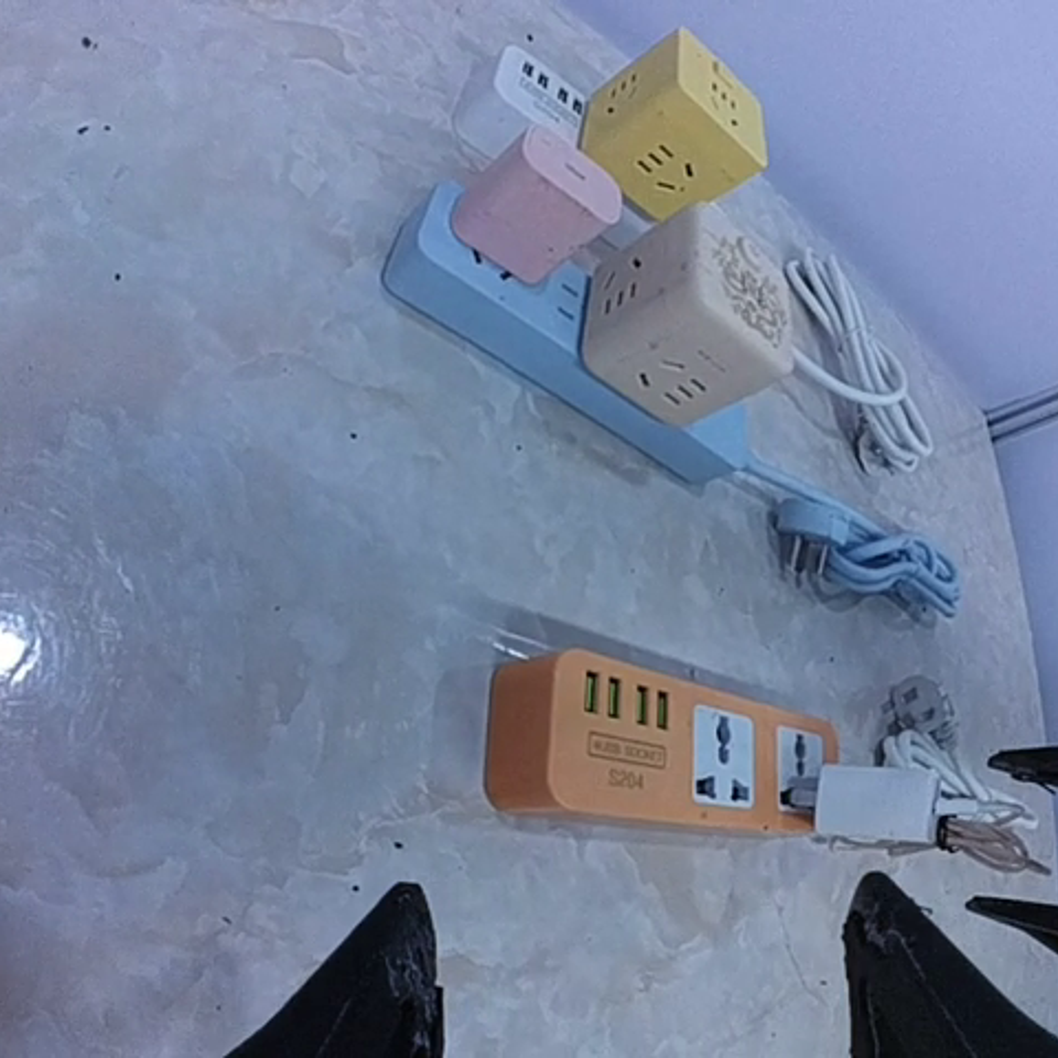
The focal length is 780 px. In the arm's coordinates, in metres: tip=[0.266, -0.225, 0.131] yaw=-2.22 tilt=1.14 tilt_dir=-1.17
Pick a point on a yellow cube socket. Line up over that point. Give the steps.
Yellow cube socket: at (675, 126)
Going straight down, the gripper lands at: (282, 883)
Gap right in the picture ≈ 0.078 m
Gap up in the picture ≈ 0.283 m
Picture right, in the arm's axes = (cos(yaw), sin(yaw)) = (cos(-2.22), sin(-2.22)) = (-0.605, -0.797)
Picture up, in the arm's axes = (-sin(yaw), cos(yaw)) = (0.797, -0.605)
Move = gap right × picture right + gap up × picture up = 0.078 × (-0.605, -0.797) + 0.283 × (0.797, -0.605) = (0.178, -0.233) m
Goal = tip + move = (0.266, -0.225) + (0.178, -0.233) = (0.444, -0.458) m
Distance to move = √(0.178² + (-0.233)²) = 0.293 m
Lined up already (within 0.02 m)? 0.293 ≥ 0.02, so no
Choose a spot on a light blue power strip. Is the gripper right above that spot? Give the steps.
Light blue power strip: at (523, 325)
Going straight down, the gripper lands at: (282, 883)
Gap right in the picture ≈ 0.049 m
Gap up in the picture ≈ 0.185 m
Picture right, in the arm's axes = (cos(yaw), sin(yaw)) = (cos(-2.22), sin(-2.22)) = (-0.605, -0.797)
Picture up, in the arm's axes = (-sin(yaw), cos(yaw)) = (0.797, -0.605)
Move = gap right × picture right + gap up × picture up = 0.049 × (-0.605, -0.797) + 0.185 × (0.797, -0.605) = (0.118, -0.151) m
Goal = tip + move = (0.266, -0.225) + (0.118, -0.151) = (0.384, -0.376) m
Distance to move = √(0.118² + (-0.151)²) = 0.192 m
Lined up (within 0.02 m)? 0.192 ≥ 0.02, so no
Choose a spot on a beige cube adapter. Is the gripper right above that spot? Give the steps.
Beige cube adapter: at (688, 307)
Going straight down, the gripper lands at: (282, 883)
Gap right in the picture ≈ 0.074 m
Gap up in the picture ≈ 0.175 m
Picture right, in the arm's axes = (cos(yaw), sin(yaw)) = (cos(-2.22), sin(-2.22)) = (-0.605, -0.797)
Picture up, in the arm's axes = (-sin(yaw), cos(yaw)) = (0.797, -0.605)
Move = gap right × picture right + gap up × picture up = 0.074 × (-0.605, -0.797) + 0.175 × (0.797, -0.605) = (0.095, -0.165) m
Goal = tip + move = (0.266, -0.225) + (0.095, -0.165) = (0.361, -0.390) m
Distance to move = √(0.095² + (-0.165)²) = 0.190 m
Lined up (within 0.02 m)? 0.190 ≥ 0.02, so no
